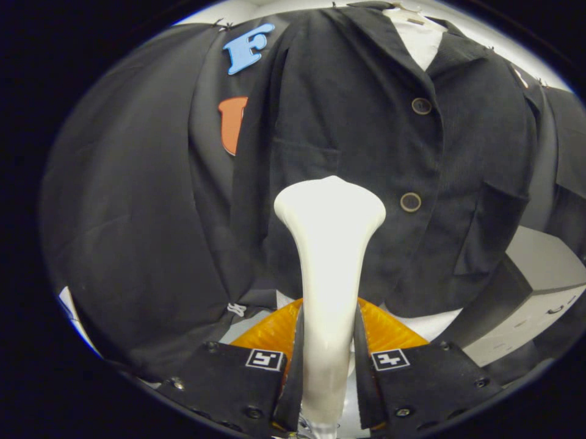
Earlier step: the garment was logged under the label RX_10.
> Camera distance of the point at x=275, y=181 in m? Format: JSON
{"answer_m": 0.205}
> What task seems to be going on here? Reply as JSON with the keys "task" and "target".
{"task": "steaming a garment", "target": "dark jacket"}
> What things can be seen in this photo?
A dark jacket on a hanger, black fabric behind it, a blue letter and an orange shape, a grey-white box-like object, and a white tool held in a gripper with orange-yellow fingers.
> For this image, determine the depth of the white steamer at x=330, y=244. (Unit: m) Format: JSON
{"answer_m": 0.120}
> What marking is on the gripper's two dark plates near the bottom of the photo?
Black and white square marker patterns
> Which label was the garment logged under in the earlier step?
RX_10
